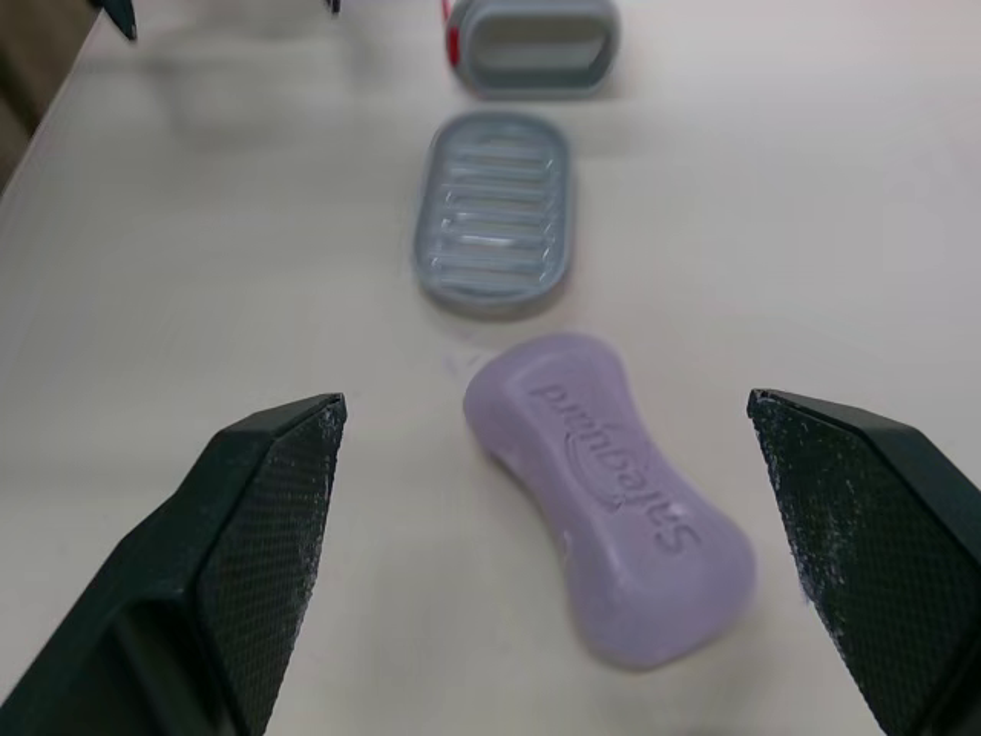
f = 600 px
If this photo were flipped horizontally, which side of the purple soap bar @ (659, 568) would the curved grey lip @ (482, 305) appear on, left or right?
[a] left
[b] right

b

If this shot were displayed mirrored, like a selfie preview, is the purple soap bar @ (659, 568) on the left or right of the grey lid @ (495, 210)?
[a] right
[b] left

b

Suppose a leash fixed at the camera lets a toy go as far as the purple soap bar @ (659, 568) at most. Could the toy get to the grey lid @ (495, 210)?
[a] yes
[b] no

b

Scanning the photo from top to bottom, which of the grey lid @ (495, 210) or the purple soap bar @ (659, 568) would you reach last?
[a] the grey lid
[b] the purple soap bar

b

